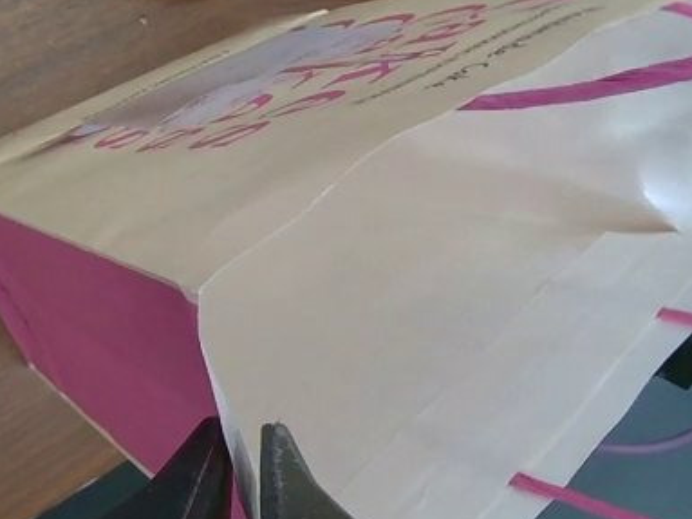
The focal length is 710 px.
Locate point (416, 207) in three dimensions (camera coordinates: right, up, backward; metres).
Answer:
(0.033, 0.024, -0.339)

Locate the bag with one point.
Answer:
[472,281]

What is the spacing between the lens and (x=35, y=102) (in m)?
0.35

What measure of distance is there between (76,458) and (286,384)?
0.572 feet

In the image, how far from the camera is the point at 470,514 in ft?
0.81

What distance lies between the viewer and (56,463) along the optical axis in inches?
14.50

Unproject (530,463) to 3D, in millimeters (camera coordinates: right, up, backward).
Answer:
(68, -76, -263)

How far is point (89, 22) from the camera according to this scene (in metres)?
0.36

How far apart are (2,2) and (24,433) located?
219 millimetres

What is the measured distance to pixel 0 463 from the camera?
0.35m

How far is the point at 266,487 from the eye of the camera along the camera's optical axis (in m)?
0.10

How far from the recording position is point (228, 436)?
0.12 meters

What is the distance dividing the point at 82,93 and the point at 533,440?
0.28 m

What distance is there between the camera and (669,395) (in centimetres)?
70.5
